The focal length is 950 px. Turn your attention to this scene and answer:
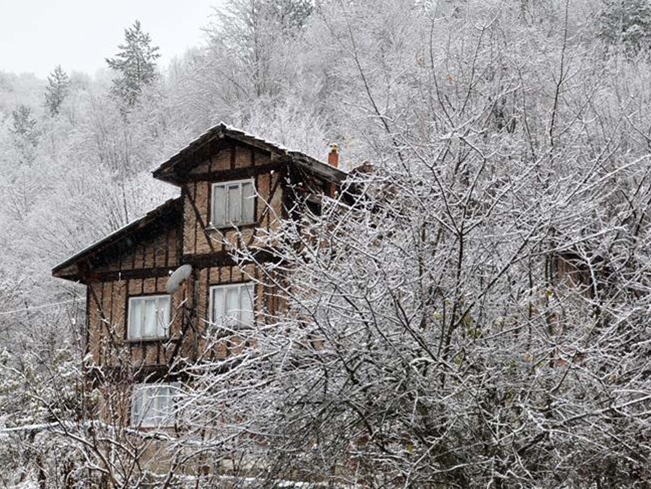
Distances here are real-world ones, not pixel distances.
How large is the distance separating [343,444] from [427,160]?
7.54 feet

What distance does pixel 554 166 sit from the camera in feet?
28.1

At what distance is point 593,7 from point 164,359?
1583 cm

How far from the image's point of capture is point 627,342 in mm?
7211

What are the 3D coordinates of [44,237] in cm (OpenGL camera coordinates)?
(-1022, 25, -3451)

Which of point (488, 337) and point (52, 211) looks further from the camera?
point (52, 211)

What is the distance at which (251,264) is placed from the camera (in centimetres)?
1872

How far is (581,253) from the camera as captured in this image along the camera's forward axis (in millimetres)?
7285

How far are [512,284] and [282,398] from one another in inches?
83.7

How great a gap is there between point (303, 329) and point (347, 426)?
0.84 m

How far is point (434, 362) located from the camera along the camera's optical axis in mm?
6641

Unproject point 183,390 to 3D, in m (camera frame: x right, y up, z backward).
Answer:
(-1.29, -1.33, -8.63)

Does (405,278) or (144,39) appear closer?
(405,278)

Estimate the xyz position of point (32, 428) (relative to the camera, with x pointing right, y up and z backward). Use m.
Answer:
(-3.45, -2.16, -11.19)

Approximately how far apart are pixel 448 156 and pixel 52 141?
4842cm

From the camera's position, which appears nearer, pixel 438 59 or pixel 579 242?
pixel 579 242

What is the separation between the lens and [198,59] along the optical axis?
4447cm

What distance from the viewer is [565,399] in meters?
6.71

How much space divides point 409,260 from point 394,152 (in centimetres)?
113

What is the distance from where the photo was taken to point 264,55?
131 feet

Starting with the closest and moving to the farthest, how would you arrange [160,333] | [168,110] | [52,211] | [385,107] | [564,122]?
[385,107] → [564,122] → [160,333] → [52,211] → [168,110]

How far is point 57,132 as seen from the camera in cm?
5689

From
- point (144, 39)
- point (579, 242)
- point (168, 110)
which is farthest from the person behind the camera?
point (144, 39)
